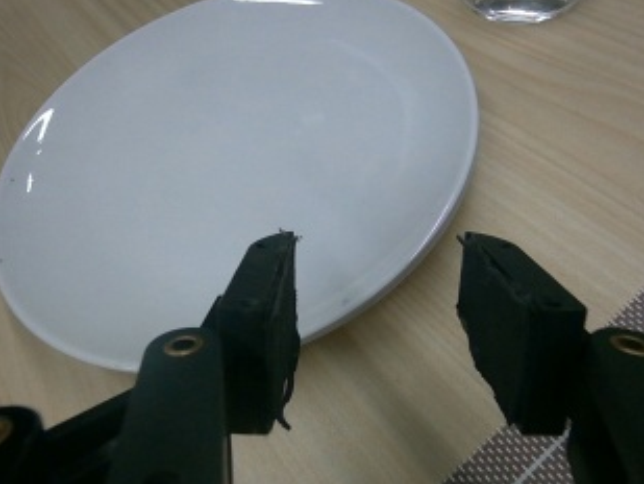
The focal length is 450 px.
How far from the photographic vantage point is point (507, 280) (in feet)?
0.25

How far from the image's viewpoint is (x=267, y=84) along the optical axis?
22.3 cm

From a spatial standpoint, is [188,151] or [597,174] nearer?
[597,174]

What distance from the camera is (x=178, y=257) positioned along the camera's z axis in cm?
18.2

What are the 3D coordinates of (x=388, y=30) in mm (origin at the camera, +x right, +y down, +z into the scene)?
(31, -97, 206)

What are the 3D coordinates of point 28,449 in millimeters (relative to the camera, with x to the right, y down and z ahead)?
(-35, 24, 55)

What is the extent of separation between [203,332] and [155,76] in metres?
0.20

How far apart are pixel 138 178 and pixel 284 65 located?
9.0 cm

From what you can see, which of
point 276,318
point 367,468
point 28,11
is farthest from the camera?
point 28,11

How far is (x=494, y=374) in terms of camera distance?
0.08 meters

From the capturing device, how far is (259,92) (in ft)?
0.73

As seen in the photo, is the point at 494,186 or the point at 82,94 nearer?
the point at 494,186

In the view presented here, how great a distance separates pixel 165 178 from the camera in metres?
0.21

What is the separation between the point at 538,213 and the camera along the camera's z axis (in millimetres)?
161

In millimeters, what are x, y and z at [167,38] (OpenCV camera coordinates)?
(-81, -108, 240)

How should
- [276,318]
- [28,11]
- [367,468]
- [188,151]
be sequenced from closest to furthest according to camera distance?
[276,318] → [367,468] → [188,151] → [28,11]

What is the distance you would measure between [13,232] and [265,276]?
153 millimetres

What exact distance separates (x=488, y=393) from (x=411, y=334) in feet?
0.10

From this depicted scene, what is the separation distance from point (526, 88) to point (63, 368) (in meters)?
0.22

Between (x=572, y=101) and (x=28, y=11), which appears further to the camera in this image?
(x=28, y=11)

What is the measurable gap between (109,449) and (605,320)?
13.9 centimetres

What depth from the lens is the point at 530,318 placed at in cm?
6.8

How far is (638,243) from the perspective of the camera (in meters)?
0.15
